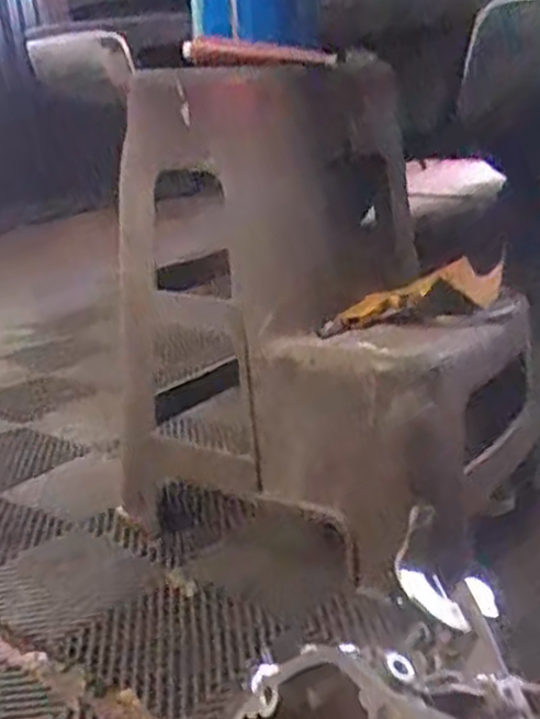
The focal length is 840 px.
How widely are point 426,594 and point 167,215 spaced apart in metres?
0.747

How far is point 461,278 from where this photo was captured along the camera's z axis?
1083 mm

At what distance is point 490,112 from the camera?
1.531 m

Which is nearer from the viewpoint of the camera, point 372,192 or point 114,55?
point 372,192

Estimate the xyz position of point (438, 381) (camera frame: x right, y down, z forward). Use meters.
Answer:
(0.183, 0.025, 0.912)

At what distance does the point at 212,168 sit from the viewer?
1.041 m

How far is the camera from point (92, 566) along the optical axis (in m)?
1.113

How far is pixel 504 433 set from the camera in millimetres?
1049

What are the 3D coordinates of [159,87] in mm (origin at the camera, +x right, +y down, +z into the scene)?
(-124, -304, 991)

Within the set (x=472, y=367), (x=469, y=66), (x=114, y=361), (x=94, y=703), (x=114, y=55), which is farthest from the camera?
(x=114, y=55)

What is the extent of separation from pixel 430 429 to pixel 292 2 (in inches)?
20.75

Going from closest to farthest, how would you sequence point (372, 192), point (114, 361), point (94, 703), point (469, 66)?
1. point (94, 703)
2. point (372, 192)
3. point (469, 66)
4. point (114, 361)

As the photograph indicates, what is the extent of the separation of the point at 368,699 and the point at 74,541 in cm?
82.6

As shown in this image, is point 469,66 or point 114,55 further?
point 114,55

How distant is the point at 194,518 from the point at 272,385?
0.909ft

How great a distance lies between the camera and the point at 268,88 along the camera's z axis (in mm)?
1019

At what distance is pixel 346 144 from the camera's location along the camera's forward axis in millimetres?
1117

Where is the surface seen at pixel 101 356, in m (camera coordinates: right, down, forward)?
(-0.338, -0.003, 1.709)

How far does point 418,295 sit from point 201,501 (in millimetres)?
406

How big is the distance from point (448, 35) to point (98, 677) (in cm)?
115.0

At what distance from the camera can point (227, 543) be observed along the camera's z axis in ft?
3.573

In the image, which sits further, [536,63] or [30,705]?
[536,63]

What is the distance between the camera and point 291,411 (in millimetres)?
977
